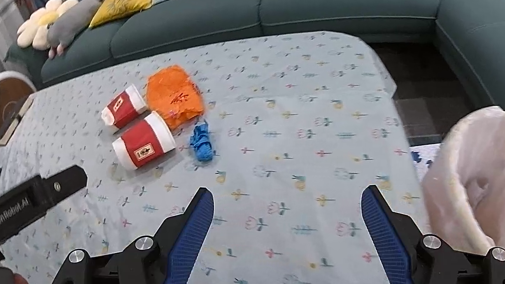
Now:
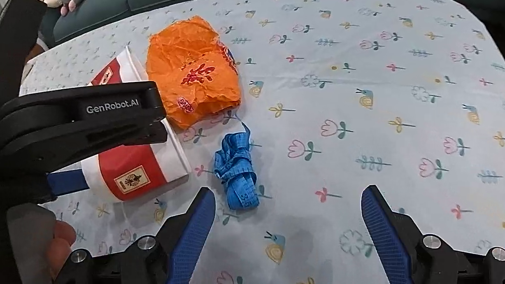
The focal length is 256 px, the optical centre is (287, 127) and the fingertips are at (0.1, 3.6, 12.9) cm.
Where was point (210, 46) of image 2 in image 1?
[185, 83]
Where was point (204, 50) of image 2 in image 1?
[182, 85]
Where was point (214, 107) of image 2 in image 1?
[189, 115]
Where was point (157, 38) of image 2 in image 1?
[152, 78]
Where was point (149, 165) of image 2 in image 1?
[154, 143]
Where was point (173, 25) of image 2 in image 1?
[162, 70]
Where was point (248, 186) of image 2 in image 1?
[207, 148]
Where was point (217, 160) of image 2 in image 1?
[191, 139]
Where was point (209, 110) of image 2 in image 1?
[186, 117]
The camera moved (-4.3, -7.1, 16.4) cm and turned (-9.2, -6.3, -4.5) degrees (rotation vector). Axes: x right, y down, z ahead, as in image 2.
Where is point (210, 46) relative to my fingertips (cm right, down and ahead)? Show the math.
Same point in image 1: (185, 83)
Lens distortion: too large to triangulate
Depth by eye ≈ 25.0 cm
Right of the camera ≈ -8.2 cm
Down from the camera ≈ -8.5 cm
From the fingertips = (right, down, depth) - fingertips = (-8.2, -8.5, 25.0) - (0.1, 3.6, 12.9) = (-8.3, -12.1, 12.1) cm
Is that point where the fingertips would close? no
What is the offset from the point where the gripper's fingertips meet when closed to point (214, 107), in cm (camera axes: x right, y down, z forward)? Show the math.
Same point in image 1: (189, 115)
Lens distortion: small
Without the rotation = (189, 115) rotated by (9.2, 6.3, 4.5) degrees = (221, 68)
Parallax in y = 68 - 107 = -39 px
Pixels from centre = 68 - 127 = -59 px
Depth = (focal length · move down - pixels from centre · move ahead) / parallax = (256 · (-7.1) - (-59) · 16.4) / (-39) = (-1817.6 - (-967.6)) / (-39) = -850 / (-39) = 21.8 cm
Right of the camera ≈ -6.4 cm
Down from the camera ≈ -1.8 cm
From the fingertips = (right, down, depth) - fingertips = (-6.4, -1.8, 21.8) - (0.1, 3.6, 12.9) = (-6.5, -5.4, 8.9) cm
Is that point where the fingertips would close? no
